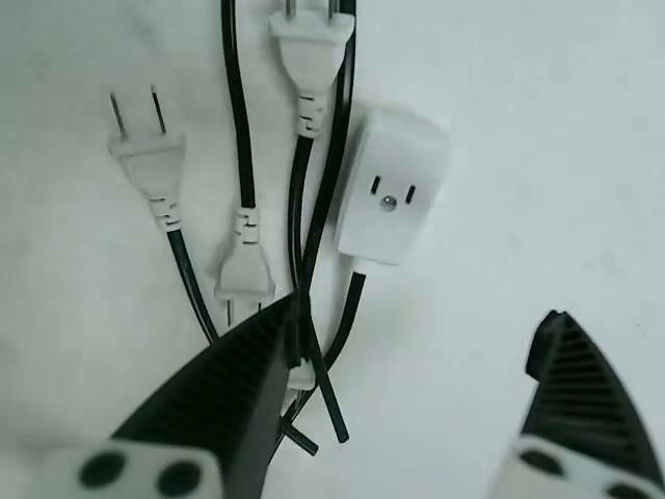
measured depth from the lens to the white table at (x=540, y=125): 16.5cm
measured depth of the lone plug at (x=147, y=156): 17.9cm
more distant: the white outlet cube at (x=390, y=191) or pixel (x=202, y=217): Pixel (x=202, y=217)
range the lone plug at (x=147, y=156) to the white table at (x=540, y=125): 14.4cm
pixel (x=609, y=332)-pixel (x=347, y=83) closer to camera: Pixel (x=347, y=83)
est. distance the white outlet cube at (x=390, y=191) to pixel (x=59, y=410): 21.1cm
